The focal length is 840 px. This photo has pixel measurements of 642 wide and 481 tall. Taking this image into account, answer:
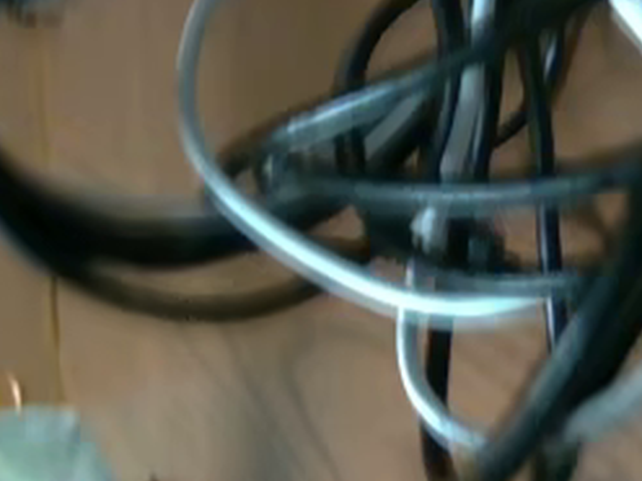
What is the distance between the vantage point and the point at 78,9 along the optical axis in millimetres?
683

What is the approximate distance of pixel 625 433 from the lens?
181 millimetres

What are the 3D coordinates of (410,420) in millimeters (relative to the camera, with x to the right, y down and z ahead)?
(30, 59, 274)

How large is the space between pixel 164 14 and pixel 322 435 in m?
0.260

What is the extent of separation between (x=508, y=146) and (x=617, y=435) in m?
0.077

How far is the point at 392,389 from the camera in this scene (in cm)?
28.4

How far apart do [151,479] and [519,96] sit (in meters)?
0.491

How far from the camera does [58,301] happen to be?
0.927 metres

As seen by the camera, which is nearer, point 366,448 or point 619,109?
point 619,109

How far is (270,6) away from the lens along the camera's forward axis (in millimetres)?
356

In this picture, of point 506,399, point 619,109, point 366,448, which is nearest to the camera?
point 619,109

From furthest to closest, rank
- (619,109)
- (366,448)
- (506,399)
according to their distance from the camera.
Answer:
(366,448)
(506,399)
(619,109)

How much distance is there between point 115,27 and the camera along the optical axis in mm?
590

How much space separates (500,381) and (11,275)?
78.1 centimetres

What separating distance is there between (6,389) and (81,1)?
0.455 meters

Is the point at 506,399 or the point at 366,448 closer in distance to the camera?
the point at 506,399

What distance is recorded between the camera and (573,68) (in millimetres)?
192

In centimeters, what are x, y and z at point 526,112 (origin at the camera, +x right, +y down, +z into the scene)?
(4.9, -3.0, 19.7)

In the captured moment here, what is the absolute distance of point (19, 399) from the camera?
3.121 ft

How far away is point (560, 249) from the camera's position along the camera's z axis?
0.193m

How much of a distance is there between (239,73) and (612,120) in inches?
9.33

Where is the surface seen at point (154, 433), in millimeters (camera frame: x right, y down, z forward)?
(-112, 134, 604)
